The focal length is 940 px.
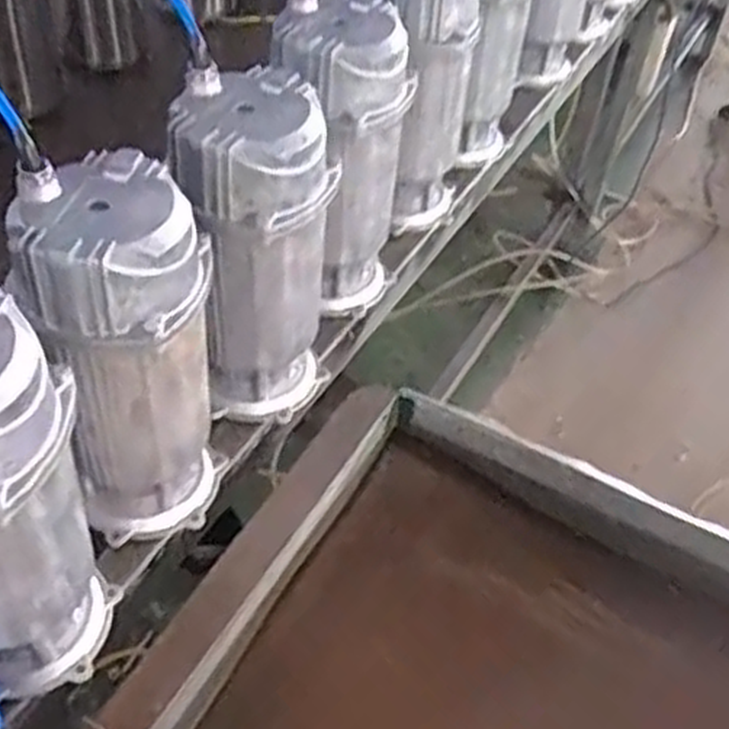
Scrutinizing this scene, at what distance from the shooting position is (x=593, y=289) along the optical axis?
93.08 inches

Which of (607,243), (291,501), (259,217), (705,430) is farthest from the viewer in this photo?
(607,243)

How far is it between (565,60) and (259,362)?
811 millimetres

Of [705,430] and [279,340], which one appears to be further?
[705,430]

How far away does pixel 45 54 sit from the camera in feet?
3.96

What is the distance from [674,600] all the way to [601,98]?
5.114 feet

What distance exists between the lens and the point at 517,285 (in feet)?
6.80

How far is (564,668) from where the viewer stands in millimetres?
832

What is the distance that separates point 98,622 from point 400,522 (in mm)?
320

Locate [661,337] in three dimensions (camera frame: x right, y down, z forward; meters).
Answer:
(0.734, -0.066, 2.312)

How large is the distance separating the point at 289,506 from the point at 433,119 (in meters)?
0.46

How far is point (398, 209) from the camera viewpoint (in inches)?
42.86

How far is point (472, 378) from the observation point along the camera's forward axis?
209.1cm

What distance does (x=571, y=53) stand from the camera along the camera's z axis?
1.42m

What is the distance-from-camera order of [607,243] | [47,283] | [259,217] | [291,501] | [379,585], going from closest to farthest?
[47,283]
[259,217]
[291,501]
[379,585]
[607,243]

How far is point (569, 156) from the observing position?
2.27 meters

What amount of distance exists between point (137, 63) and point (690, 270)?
166.7 cm

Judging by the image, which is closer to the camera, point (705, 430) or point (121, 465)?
point (121, 465)

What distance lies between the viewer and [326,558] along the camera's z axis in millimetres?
931

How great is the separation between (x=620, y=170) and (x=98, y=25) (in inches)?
56.52

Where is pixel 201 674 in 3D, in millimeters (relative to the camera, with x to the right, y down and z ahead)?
(-129, 245, 735)

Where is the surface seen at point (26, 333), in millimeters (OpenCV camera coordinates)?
(-193, -18, 540)

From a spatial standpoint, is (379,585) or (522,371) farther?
(522,371)
